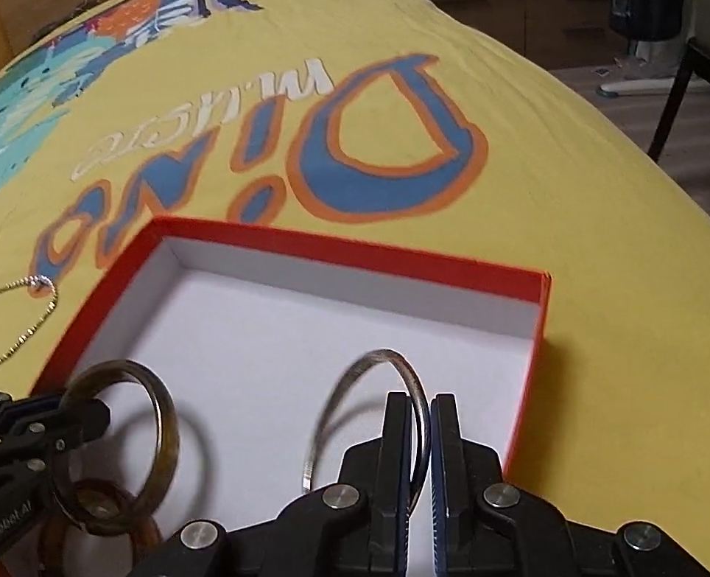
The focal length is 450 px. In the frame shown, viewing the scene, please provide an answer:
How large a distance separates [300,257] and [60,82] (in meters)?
1.06

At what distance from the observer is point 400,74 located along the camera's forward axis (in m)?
0.36

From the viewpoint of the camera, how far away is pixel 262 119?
343 millimetres

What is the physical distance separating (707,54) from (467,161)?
69.6cm

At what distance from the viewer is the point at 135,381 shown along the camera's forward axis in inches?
7.06

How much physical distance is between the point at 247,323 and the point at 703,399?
0.664ft

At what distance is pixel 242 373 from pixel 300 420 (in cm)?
3.8

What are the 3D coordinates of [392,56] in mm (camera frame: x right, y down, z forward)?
(30, -226, 401)

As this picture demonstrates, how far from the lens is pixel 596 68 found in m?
1.38

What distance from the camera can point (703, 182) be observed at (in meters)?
0.89

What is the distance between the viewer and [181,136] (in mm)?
365

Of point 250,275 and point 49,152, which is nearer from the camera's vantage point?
point 250,275

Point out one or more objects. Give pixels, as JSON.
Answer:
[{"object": "thin silver bangle", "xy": [348, 382]}]

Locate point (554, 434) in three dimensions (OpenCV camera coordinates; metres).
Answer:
(0.070, 0.052, 0.144)

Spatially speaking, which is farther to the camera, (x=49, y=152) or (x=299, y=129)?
(x=49, y=152)

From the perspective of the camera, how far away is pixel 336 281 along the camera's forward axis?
195 millimetres

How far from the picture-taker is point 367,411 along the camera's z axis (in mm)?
169
